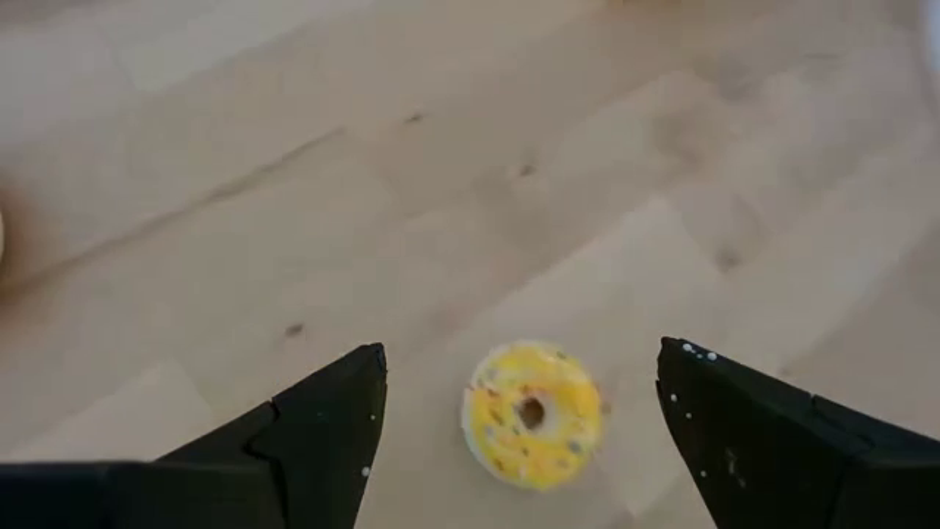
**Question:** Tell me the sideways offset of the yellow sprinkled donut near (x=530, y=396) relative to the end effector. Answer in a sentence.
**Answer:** The arm's lateral step to align the jaws with the yellow sprinkled donut near (x=530, y=396) is 1 centimetre to the right.

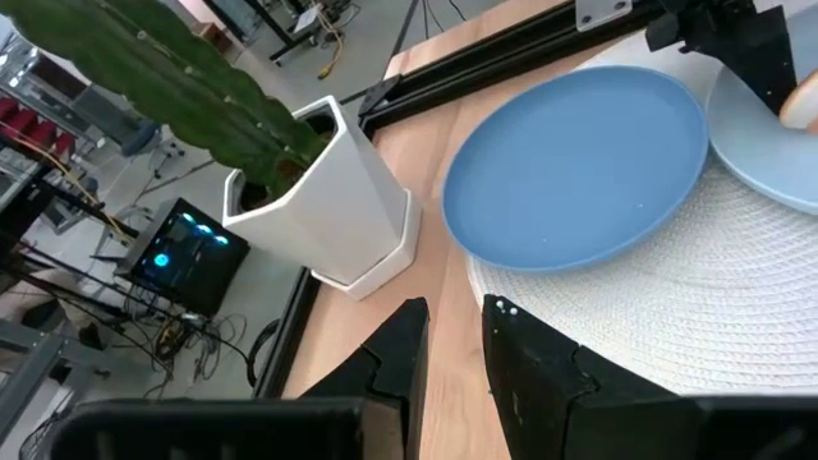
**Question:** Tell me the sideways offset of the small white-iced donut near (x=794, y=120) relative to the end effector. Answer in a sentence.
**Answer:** The arm's lateral step to align the jaws with the small white-iced donut near (x=794, y=120) is 22 centimetres to the right.

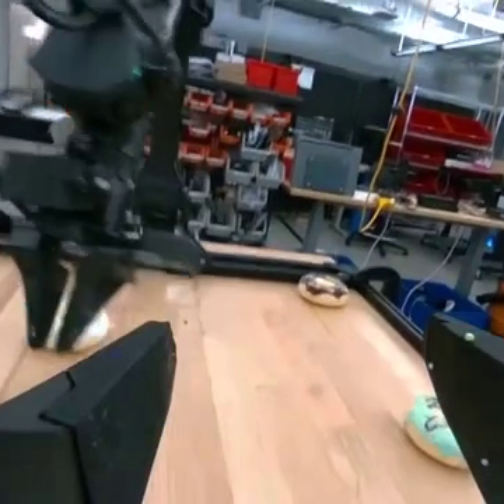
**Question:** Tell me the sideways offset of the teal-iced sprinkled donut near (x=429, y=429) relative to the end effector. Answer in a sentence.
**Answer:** The arm's lateral step to align the jaws with the teal-iced sprinkled donut near (x=429, y=429) is 14 centimetres to the right.

